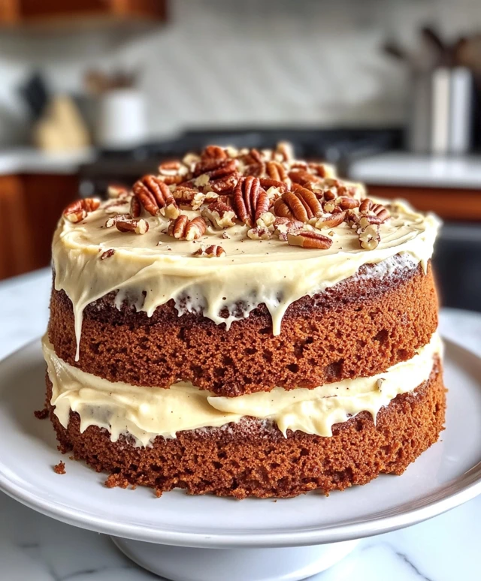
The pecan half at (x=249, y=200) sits 0.569 m from the camera.
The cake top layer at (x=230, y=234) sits 0.552 m from the camera.
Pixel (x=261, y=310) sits 0.515 m from the camera.
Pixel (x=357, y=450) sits 0.537 m from the camera.
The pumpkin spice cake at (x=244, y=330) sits 0.517 m from the camera.
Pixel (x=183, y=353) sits 0.522 m from the camera.
